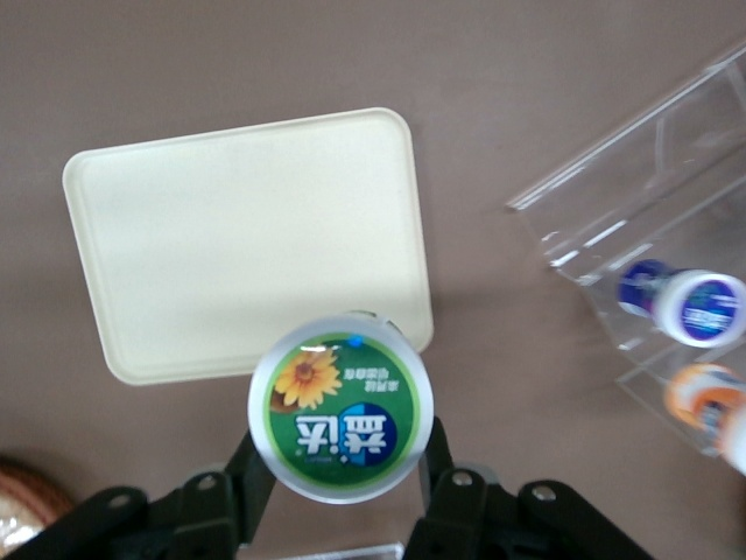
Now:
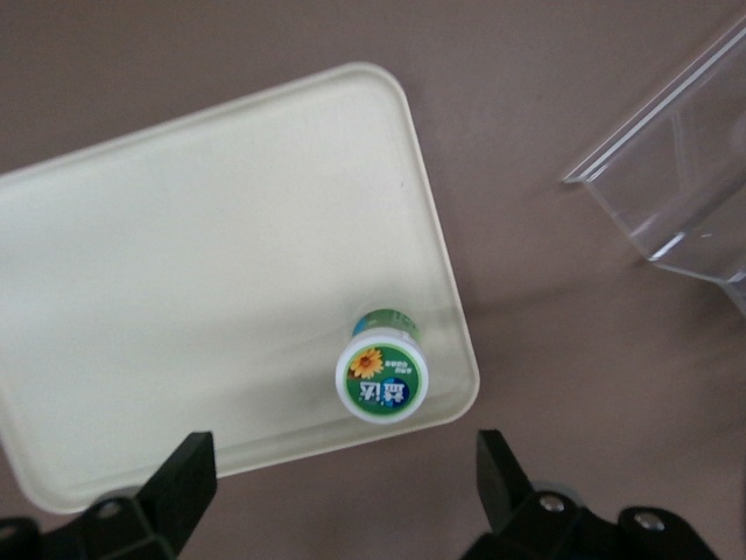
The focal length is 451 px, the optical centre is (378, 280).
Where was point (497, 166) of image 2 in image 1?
[464, 189]
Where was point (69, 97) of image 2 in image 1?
[181, 97]
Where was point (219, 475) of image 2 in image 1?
[244, 372]
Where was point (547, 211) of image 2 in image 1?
[493, 224]
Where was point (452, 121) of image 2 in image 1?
[439, 155]
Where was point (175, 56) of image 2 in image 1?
[258, 81]
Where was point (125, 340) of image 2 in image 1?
[192, 269]
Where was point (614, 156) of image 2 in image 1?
[542, 195]
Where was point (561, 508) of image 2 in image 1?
on the gripper
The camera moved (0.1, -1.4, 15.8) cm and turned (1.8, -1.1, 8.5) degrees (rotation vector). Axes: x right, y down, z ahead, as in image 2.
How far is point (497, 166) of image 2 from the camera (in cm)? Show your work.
Match in image 1: (464, 189)
Lens distortion: small
Corrected for the turn = (464, 189) rotated by (-1.8, 1.1, -8.5) degrees = (459, 191)
Shift in x = 459 - 497 = -38 px
Pixels from centre = 459 - 378 = 81 px
Depth = (focal length · move right - pixels from centre · move ahead) / shift = (451 · 0.1 - 81 · 15.8) / (-38) = (45.1 - 1279.8) / (-38) = -1234.7 / (-38) = 32.5 cm
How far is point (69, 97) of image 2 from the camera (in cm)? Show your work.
Match in image 1: (181, 97)
Lens distortion: small
Corrected for the turn = (181, 97) rotated by (-1.8, 1.1, -8.5) degrees = (170, 144)
Shift in x = 170 - 69 = 101 px
Pixels from centre = 170 - 378 = -208 px
Depth = (focal length · move right - pixels from centre · move ahead) / shift = (451 · 0.1 - (-208) · 15.8) / 101 = (45.1 - (-3286.4)) / 101 = 3331.5 / 101 = 33.0 cm
